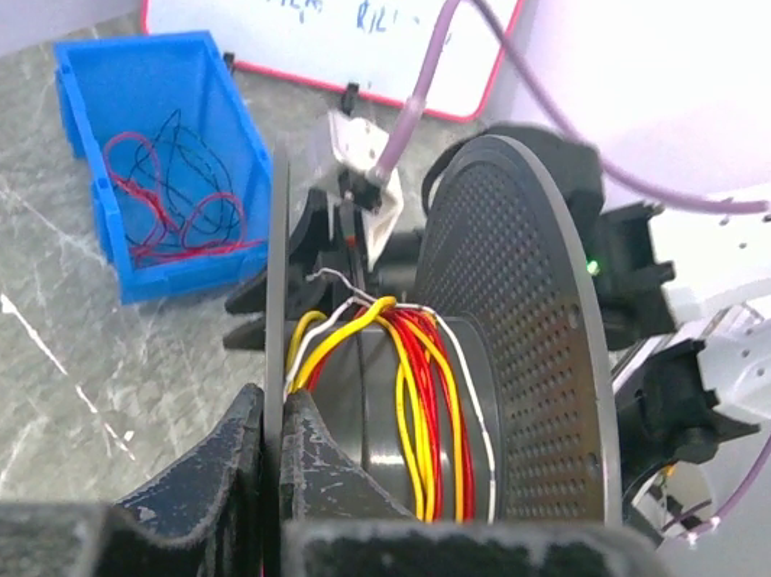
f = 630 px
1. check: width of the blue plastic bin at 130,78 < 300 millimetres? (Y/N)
Y
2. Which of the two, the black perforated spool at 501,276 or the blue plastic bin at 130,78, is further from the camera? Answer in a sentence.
Of the pair the black perforated spool at 501,276 and the blue plastic bin at 130,78, the one farther out is the blue plastic bin.
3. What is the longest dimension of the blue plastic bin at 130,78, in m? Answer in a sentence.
In the real world, the longest dimension of the blue plastic bin at 130,78 is about 0.253 metres.
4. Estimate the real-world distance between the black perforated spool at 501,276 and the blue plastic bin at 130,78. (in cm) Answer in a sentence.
Going straight from the black perforated spool at 501,276 to the blue plastic bin at 130,78 covers 54.9 centimetres.
